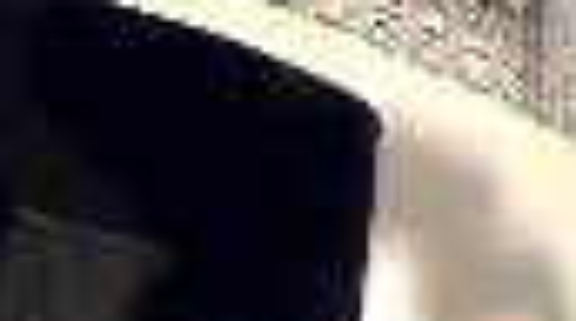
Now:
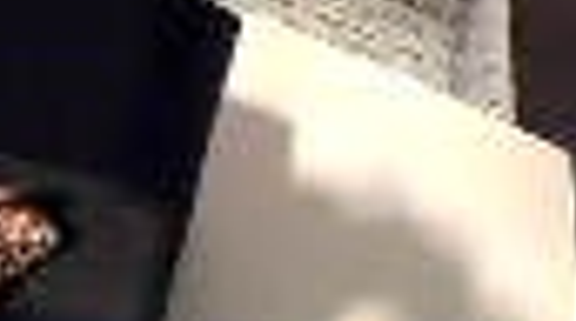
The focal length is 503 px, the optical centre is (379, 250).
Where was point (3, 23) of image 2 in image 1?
[27, 87]
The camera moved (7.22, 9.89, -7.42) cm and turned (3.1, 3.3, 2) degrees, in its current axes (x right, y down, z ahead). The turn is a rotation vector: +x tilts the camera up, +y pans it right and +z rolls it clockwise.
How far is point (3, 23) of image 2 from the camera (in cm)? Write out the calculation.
In image 1: (27, 87)
Lens distortion: too large to triangulate
Estimated depth ≈ 29.6 cm
